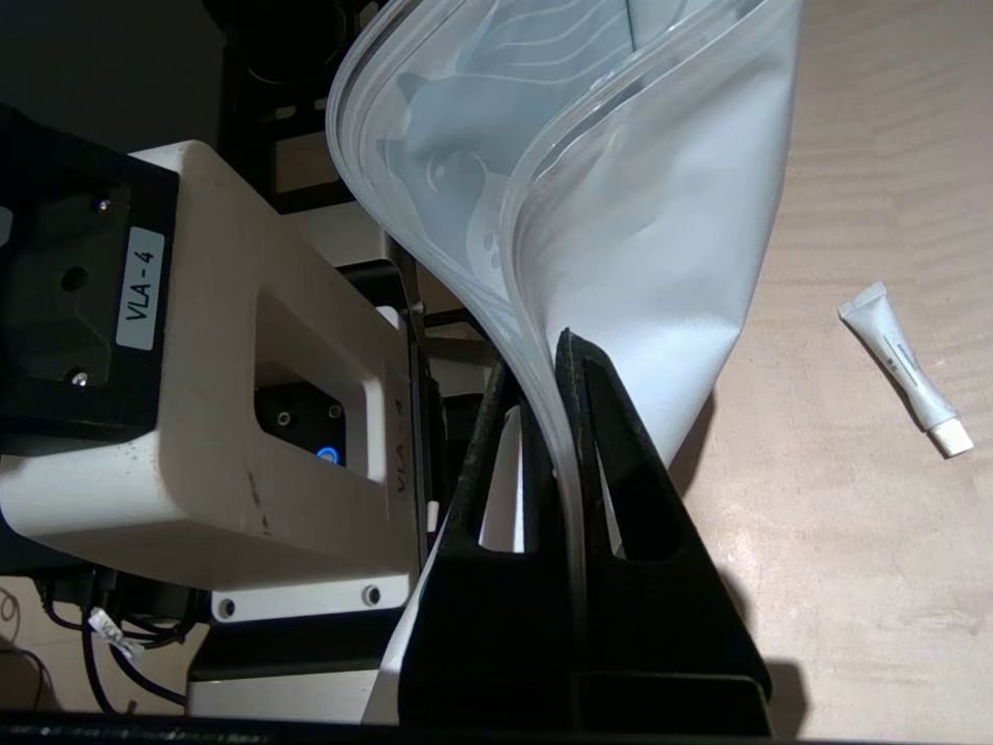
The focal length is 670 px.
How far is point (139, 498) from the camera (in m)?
0.196
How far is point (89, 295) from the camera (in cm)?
19.6
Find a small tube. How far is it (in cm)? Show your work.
Pixel: (865, 314)
Edge pixels: (858, 295), (951, 456)
Size in the image = sqrt((951 - 858)**2 + (456 - 295)**2) = 186 px
Actual size ~ 7.2 cm
Distance from the camera = focal length * actual size / size in the image = 670 * 7.2 / 186 = 25.9 cm
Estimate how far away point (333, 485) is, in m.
0.313
